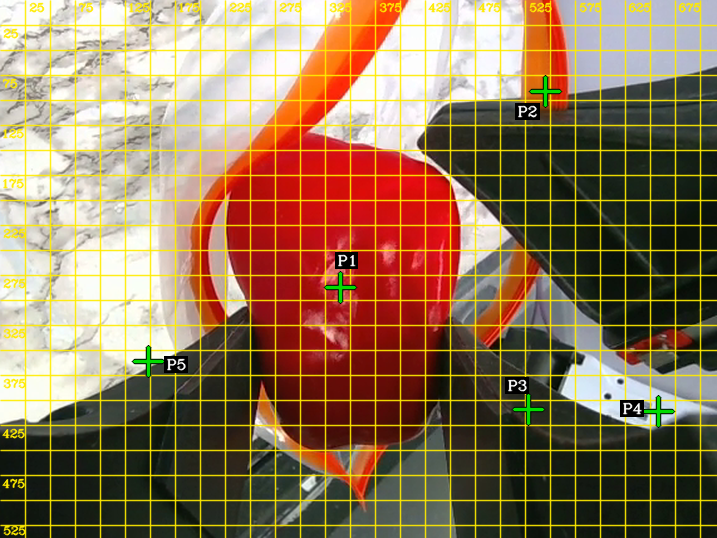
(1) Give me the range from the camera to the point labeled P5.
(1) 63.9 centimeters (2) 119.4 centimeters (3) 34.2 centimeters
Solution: (3)
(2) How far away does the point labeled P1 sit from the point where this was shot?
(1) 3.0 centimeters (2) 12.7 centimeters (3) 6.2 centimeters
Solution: (2)
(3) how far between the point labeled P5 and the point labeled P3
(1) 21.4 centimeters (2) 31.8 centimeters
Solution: (2)
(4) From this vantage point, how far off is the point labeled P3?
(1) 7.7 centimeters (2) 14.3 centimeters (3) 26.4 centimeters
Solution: (1)
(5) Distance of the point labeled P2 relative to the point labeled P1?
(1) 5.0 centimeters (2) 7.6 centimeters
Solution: (2)
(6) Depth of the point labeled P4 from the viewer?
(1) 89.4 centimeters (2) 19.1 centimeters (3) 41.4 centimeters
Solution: (3)
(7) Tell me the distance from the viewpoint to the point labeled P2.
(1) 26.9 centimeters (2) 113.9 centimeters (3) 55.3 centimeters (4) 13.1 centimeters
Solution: (4)
